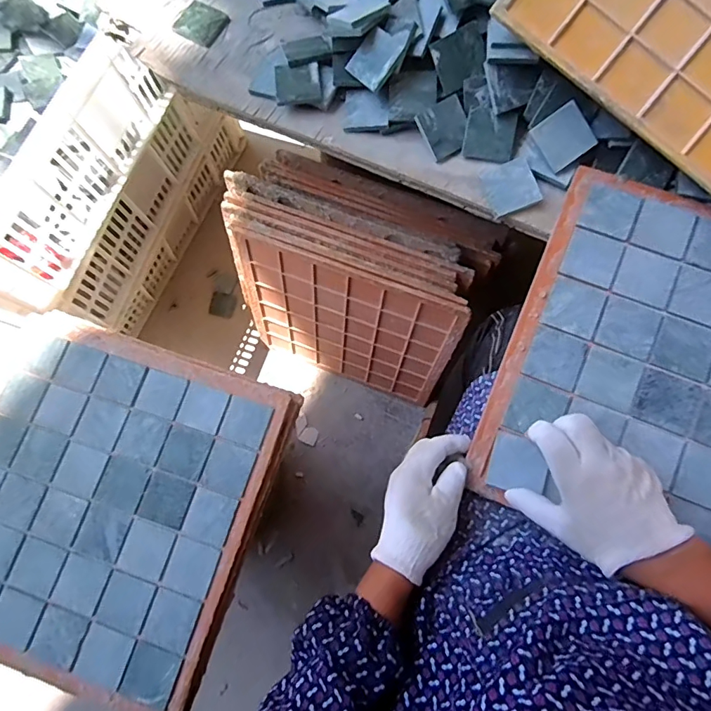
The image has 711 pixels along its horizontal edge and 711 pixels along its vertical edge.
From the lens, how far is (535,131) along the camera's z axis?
442 mm

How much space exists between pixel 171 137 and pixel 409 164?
1.796 ft

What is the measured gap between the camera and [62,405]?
0.51 meters

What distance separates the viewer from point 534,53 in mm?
419

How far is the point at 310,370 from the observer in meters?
0.92

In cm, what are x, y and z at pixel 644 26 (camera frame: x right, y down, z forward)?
(25.2, -28.6, 39.6)

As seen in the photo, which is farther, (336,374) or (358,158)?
(336,374)

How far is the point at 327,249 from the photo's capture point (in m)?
0.62

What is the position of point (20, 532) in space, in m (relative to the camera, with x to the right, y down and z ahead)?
(-0.350, 0.184, 0.474)

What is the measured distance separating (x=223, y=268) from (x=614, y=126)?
74.2cm

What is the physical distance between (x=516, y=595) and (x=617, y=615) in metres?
0.07

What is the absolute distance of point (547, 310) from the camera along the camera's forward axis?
17.03 inches

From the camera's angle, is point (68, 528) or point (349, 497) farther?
point (349, 497)

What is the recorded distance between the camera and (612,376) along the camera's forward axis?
41.6 cm

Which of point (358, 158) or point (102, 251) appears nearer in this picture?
point (358, 158)

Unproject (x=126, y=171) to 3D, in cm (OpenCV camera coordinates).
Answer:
(-34.5, -27.6, 68.4)

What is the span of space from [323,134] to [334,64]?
72 millimetres

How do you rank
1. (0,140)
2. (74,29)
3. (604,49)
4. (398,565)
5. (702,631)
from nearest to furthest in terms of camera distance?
(702,631), (398,565), (604,49), (0,140), (74,29)

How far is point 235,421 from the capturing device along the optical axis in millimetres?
514

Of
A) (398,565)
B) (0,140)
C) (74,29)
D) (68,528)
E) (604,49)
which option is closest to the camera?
(398,565)

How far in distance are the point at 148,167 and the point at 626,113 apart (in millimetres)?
711

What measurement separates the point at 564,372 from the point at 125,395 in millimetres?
464

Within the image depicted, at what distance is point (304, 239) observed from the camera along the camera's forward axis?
627mm
